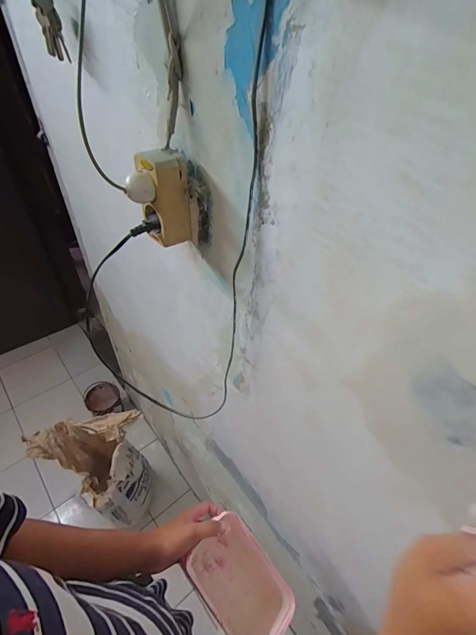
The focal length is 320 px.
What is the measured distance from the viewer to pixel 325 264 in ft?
1.000

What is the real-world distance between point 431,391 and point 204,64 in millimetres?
377

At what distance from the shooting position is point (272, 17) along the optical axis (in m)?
0.245

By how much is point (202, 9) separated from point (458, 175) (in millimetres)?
281

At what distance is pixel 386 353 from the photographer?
11.48 inches

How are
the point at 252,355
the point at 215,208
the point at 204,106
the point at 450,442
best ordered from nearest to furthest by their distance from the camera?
1. the point at 450,442
2. the point at 204,106
3. the point at 215,208
4. the point at 252,355

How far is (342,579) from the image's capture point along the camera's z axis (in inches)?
24.75

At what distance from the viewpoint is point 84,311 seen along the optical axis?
6.415 feet

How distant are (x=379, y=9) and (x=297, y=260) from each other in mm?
190

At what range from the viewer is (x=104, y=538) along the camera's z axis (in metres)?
0.475

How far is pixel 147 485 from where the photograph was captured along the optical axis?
131.1cm

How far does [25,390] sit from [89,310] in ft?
1.821

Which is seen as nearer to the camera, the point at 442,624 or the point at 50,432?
the point at 442,624

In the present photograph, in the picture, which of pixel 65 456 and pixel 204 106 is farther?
pixel 65 456

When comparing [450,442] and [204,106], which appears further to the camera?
[204,106]

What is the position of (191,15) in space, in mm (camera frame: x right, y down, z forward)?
(-44, -290, 311)

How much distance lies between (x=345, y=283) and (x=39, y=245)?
1.625 metres

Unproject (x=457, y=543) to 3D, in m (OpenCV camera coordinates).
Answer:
(0.160, 0.165, 0.231)

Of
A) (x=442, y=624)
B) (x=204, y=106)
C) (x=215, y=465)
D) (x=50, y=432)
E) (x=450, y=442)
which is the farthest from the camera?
(x=50, y=432)

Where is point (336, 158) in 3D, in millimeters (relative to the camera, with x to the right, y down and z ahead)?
(78, -125, 252)

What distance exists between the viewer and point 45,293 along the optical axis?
1779mm

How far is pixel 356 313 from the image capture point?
29.9 centimetres

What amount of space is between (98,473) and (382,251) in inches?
51.74
